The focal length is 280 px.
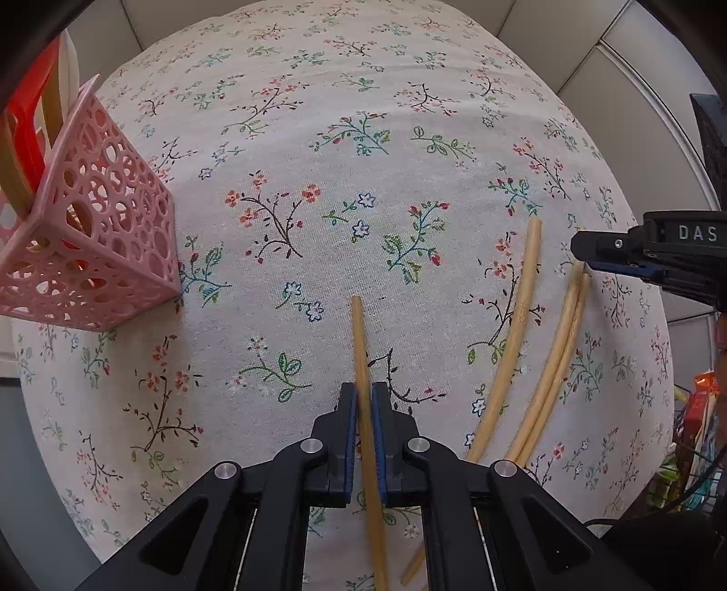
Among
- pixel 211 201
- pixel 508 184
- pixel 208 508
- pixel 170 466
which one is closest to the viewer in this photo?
pixel 208 508

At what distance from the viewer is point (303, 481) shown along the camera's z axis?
0.218 feet

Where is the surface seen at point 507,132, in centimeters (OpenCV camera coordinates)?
(11.2, -14.6, 16.3)

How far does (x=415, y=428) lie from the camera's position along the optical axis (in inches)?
3.55

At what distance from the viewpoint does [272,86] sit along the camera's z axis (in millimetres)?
155

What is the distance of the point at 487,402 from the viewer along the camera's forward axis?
13.3 centimetres

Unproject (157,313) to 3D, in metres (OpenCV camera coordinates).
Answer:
(-0.112, -0.003, 0.121)

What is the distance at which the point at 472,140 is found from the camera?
0.157m

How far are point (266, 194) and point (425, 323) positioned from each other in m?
0.109

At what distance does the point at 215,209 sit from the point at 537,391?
210 millimetres

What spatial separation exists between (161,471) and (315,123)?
231mm

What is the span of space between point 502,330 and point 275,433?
12.8 cm

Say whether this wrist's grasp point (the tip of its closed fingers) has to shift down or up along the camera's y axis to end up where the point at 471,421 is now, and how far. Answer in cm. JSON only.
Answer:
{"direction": "down", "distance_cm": 1.8}

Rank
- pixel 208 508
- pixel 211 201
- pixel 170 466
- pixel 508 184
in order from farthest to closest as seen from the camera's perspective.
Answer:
pixel 508 184 > pixel 211 201 > pixel 170 466 > pixel 208 508

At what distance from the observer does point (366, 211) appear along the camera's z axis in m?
0.140

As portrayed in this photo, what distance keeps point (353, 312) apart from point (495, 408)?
3.48 inches

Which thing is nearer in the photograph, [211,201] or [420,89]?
[211,201]

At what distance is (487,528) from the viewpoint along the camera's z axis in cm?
5.6

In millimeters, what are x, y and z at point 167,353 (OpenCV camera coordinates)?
(-102, 18, 119)

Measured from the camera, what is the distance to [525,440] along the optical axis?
130 mm

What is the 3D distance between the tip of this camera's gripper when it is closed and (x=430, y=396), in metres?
0.032

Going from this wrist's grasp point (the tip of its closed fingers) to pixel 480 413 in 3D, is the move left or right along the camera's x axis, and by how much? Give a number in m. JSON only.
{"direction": "right", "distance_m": 0.060}

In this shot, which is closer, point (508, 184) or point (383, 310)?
point (383, 310)

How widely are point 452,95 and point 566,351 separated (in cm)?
21.3

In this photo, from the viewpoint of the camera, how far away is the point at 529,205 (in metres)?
0.154

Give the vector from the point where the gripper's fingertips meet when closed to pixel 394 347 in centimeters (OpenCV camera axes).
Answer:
(1.4, -2.1, 0.1)
